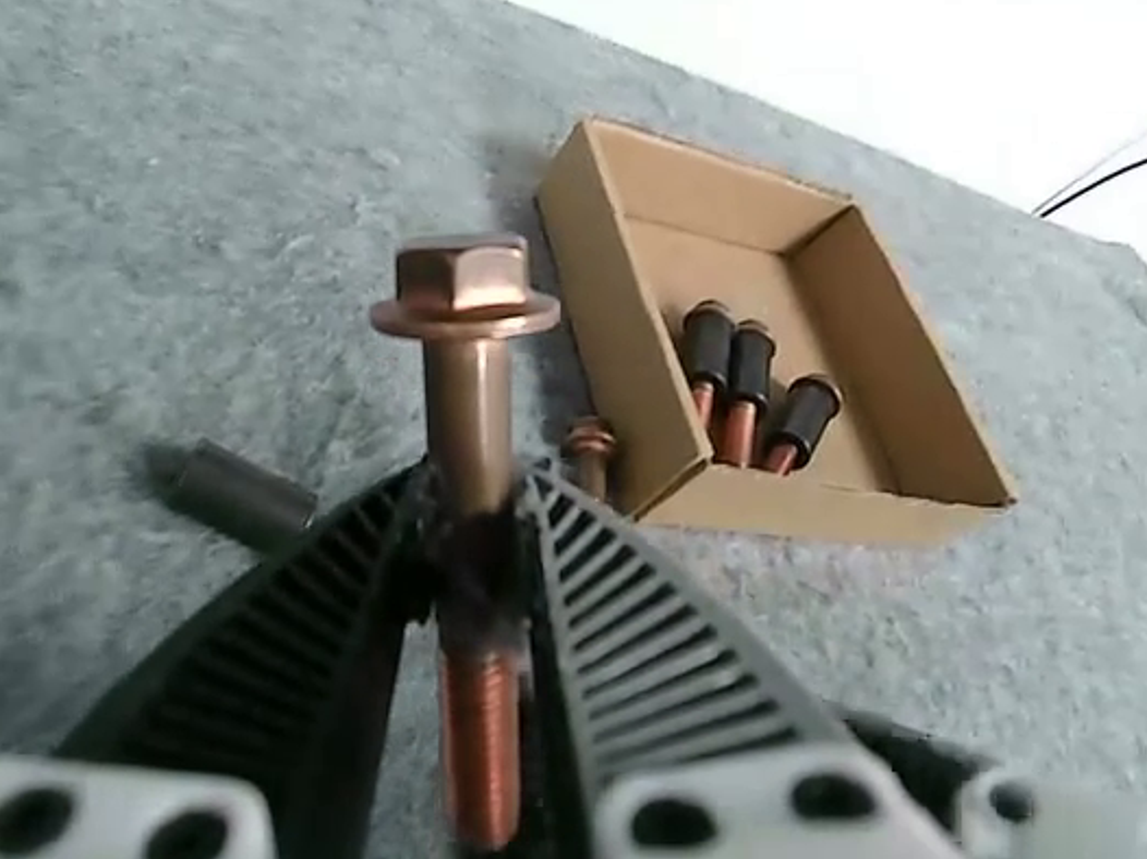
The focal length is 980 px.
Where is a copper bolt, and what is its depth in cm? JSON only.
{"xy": [465, 297], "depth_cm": 10.4}
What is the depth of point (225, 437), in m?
0.267
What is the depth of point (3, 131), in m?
0.296
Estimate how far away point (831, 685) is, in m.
0.314
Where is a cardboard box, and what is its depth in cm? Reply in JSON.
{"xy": [659, 223], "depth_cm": 43.1}
